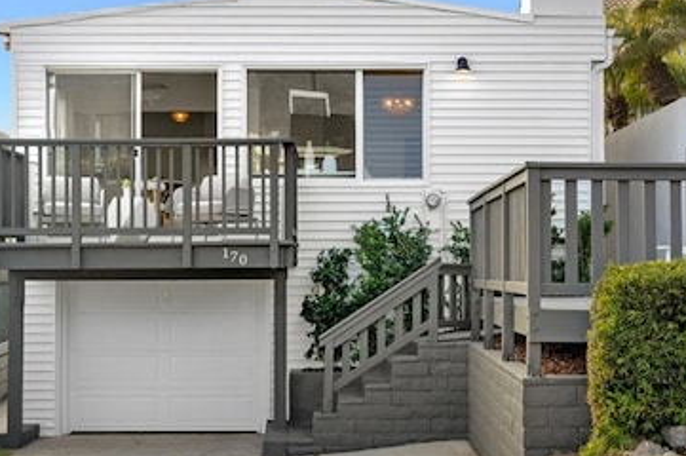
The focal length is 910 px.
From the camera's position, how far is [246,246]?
8.75 meters

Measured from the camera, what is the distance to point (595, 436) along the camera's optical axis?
18.1ft

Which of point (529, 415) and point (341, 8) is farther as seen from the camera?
point (341, 8)

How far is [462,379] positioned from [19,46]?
6.03 metres

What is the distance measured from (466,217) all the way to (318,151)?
5.95ft

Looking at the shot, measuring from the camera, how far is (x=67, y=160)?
361 inches

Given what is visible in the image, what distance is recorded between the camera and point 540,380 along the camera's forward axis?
5.86 metres

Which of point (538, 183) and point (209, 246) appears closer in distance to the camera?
point (538, 183)

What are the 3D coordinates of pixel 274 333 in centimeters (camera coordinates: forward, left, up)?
(935, 70, -108)

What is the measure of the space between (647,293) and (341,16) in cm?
581

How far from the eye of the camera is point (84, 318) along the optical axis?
10282 mm

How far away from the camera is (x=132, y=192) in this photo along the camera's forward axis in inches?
355

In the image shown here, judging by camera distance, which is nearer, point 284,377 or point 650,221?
point 650,221

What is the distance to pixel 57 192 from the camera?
9.07 meters

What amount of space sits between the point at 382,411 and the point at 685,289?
3.79 m

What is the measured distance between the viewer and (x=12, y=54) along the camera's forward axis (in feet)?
33.2

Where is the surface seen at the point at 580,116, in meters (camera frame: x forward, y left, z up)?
(10.22, -2.66, 1.25)

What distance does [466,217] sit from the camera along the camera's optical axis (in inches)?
399

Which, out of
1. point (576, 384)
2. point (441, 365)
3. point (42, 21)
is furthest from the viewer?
point (42, 21)

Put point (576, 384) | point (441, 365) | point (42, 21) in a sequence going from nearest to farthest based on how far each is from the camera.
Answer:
point (576, 384)
point (441, 365)
point (42, 21)

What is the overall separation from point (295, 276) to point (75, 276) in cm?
236

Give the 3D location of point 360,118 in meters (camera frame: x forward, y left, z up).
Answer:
(10.24, -0.19, 1.23)

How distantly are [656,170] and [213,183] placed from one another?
4484 mm
